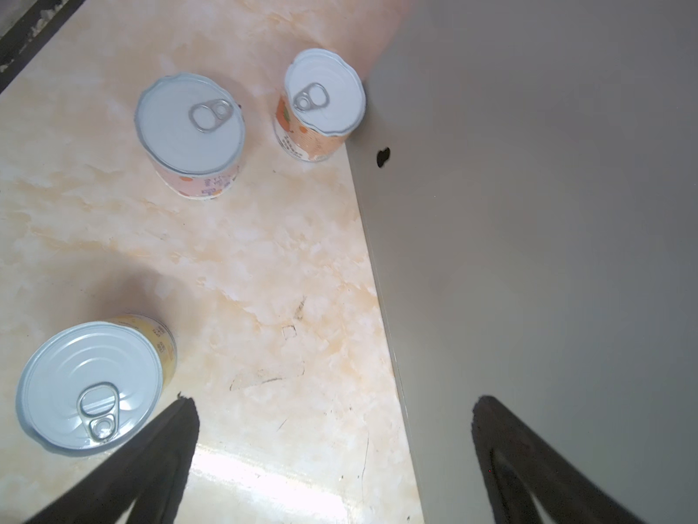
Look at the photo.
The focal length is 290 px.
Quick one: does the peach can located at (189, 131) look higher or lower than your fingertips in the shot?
higher
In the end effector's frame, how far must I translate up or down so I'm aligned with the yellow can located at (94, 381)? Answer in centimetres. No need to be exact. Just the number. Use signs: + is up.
-6
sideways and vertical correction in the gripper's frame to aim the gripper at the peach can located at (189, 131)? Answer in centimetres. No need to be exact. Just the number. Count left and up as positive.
[10, 6]
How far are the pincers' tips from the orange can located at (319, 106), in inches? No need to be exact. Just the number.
9
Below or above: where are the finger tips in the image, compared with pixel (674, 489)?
above
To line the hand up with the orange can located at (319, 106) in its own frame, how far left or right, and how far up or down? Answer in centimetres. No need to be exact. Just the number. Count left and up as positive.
[1, 8]
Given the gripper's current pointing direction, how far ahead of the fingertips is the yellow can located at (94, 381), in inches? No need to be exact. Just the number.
3
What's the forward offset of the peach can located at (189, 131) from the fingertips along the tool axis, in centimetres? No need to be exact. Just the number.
17
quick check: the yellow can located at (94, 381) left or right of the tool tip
left
